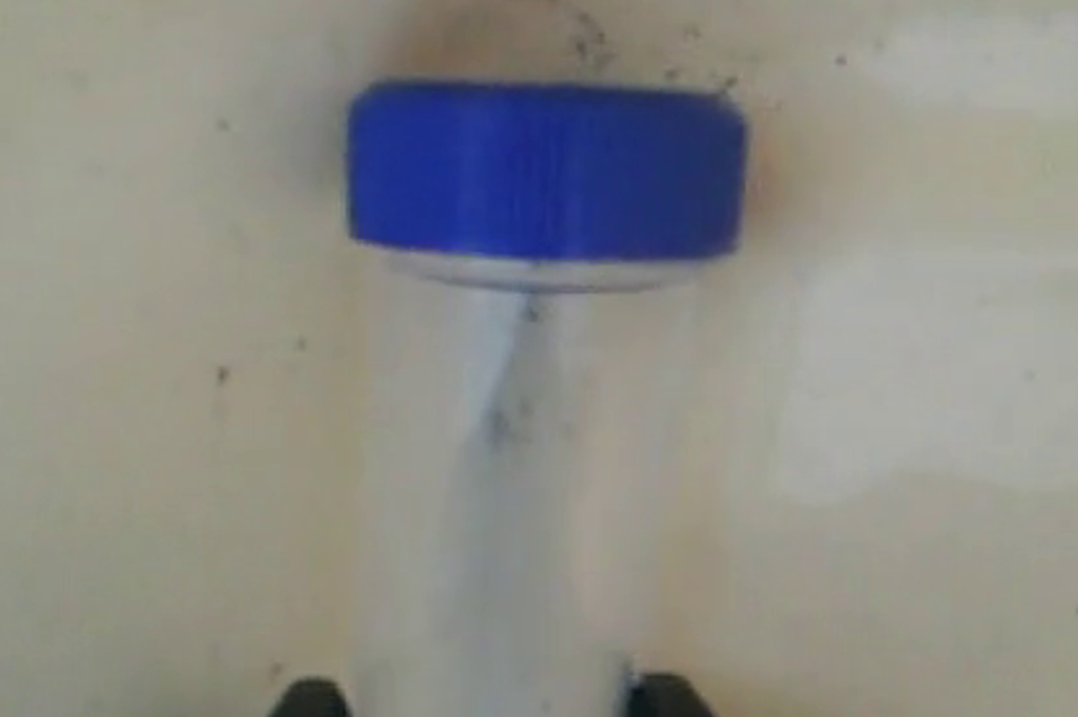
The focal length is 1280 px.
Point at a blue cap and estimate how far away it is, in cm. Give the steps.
Pixel: (546, 170)
Endpoints: (348, 168), (743, 178)
Size in the image = √((743 − 348)² + (178 − 168)²) = 395 px
Real size ≈ 3.2 cm
Distance from the camera = focal length × real size ÷ size in the image = 1280 × 3.2 ÷ 395 = 10.4 cm
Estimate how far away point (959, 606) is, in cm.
11.7
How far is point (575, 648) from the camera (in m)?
0.122
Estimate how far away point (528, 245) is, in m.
0.097
